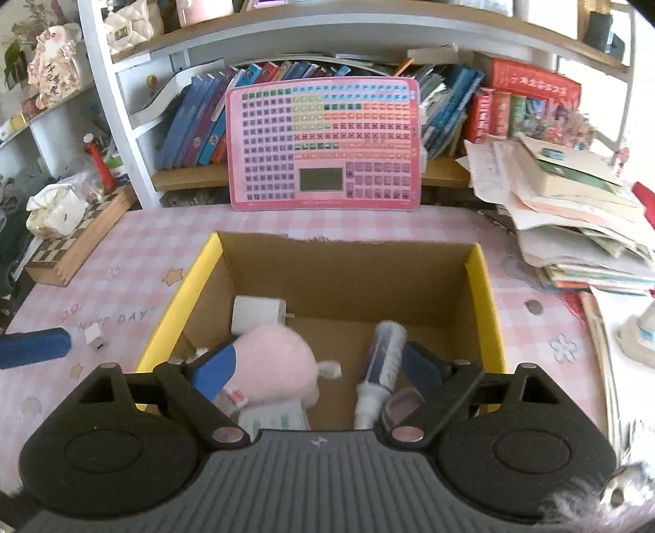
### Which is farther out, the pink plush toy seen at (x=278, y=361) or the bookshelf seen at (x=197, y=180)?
the bookshelf

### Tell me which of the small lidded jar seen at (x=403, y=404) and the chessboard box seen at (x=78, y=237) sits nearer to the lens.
the small lidded jar

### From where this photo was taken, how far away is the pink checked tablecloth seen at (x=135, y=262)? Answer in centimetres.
approximately 44.4 cm

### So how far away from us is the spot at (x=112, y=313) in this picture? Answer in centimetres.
approximately 36.7 cm

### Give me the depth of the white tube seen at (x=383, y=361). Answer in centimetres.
approximately 25.5 cm

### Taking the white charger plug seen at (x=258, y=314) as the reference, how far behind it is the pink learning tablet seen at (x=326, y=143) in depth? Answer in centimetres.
approximately 14.6 cm

